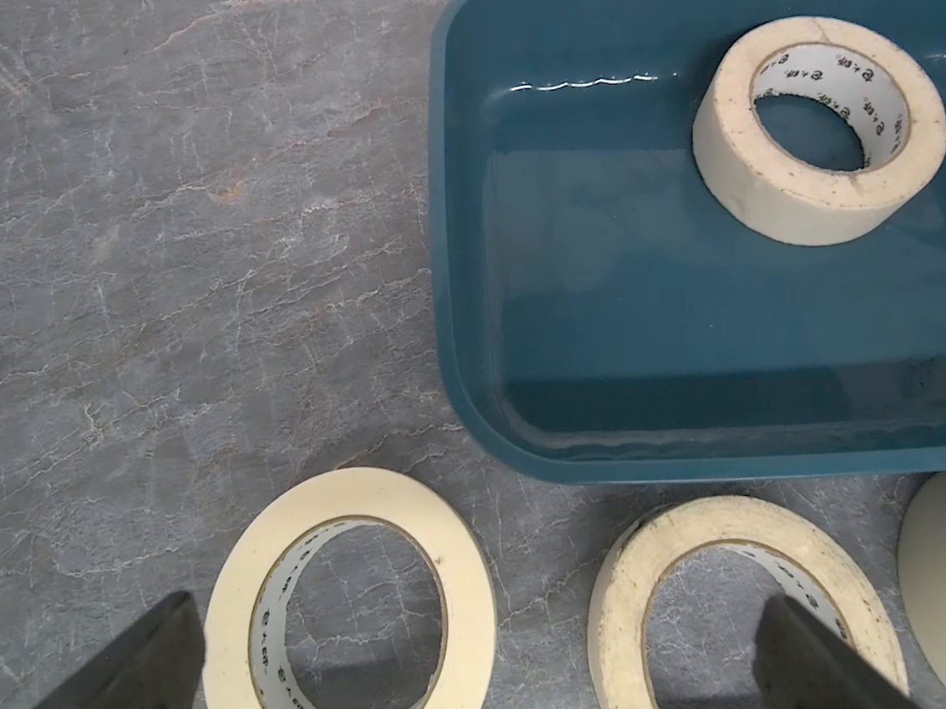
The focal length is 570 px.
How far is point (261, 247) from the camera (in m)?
0.33
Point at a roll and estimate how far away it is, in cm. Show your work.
Pixel: (811, 57)
Endpoints: (723, 203), (904, 52)
Apparent size = sqrt((904 - 723)^2 + (203 - 52)^2) = 236 px
True size: about 12.1 cm
Depth = focal length * true size / apparent size = 570 * 12.1 / 236 = 29.2 cm
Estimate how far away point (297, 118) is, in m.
0.36
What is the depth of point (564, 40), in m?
0.33
